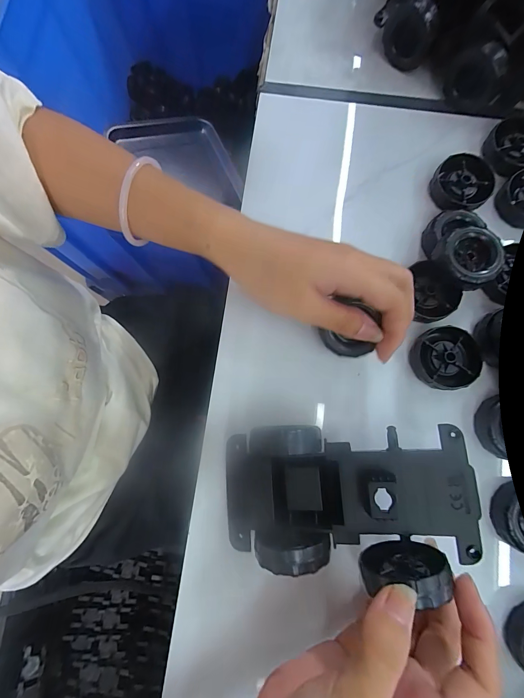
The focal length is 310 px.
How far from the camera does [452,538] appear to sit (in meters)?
0.177

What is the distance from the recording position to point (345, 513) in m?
0.191

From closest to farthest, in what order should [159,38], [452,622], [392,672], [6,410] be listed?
[392,672] < [452,622] < [6,410] < [159,38]

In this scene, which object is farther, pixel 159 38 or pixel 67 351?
pixel 159 38

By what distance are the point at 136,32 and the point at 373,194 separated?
838 millimetres

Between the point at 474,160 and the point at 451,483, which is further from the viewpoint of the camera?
the point at 474,160

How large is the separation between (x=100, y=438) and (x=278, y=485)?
24.3cm

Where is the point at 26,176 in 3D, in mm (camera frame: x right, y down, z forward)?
(-168, -123, 224)

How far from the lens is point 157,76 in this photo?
78.4cm

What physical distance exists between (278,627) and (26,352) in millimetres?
259

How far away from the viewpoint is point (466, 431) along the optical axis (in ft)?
0.772

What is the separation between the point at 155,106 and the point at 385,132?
74.7cm

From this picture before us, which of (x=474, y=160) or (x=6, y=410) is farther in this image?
(x=474, y=160)

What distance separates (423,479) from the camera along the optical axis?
18.6cm

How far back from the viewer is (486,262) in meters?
0.228

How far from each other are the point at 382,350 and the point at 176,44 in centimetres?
92.9

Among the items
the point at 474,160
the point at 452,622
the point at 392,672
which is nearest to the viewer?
the point at 392,672

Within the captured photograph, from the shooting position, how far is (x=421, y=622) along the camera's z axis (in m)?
0.186

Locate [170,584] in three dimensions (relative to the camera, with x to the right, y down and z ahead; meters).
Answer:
(-0.206, 0.531, 0.710)

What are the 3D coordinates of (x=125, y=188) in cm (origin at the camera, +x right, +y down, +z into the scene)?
(-9.8, -11.5, 22.7)

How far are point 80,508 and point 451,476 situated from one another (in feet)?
1.151

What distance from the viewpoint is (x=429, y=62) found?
11.02 inches

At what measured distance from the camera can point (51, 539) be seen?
0.316 m
